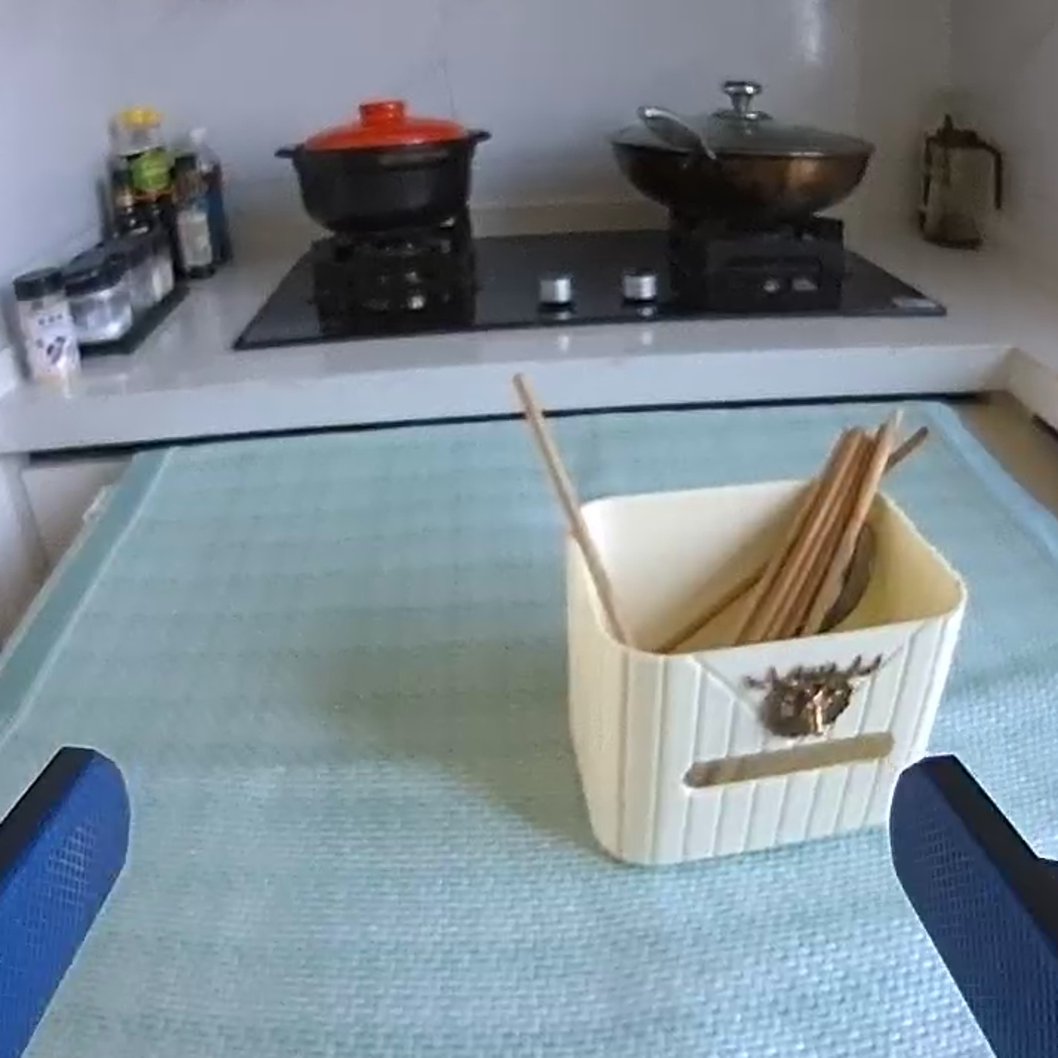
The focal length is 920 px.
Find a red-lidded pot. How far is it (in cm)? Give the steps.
Pixel: (391, 163)
Edge pixels: (296, 174), (472, 155)
Span in pixels = sqrt((472 - 296)**2 + (174 - 155)**2) = 177 px
True span ~ 20.2 cm
Distance = focal length * true span / span in pixels = 920 * 20.2 / 177 = 105.0 cm
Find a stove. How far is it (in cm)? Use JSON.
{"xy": [417, 277], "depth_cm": 101.8}
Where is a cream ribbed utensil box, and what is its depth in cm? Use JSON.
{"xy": [720, 746], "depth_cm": 36.0}
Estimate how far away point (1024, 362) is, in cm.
78.8
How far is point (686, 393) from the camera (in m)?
0.828
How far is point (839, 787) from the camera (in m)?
0.380
